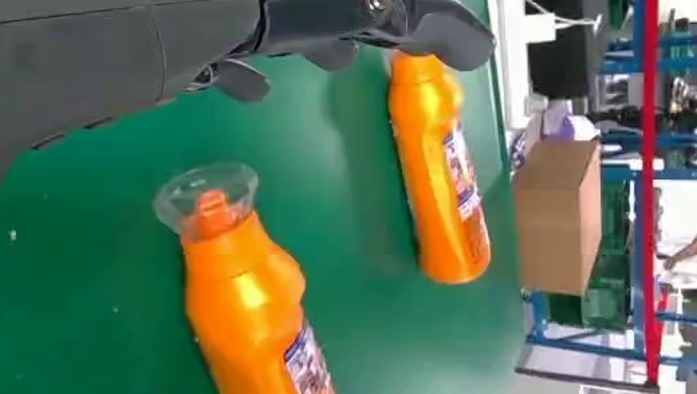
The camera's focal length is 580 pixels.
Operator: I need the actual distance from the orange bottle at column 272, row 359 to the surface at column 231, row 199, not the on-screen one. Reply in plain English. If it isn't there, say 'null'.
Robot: The distance is about 10.3cm.
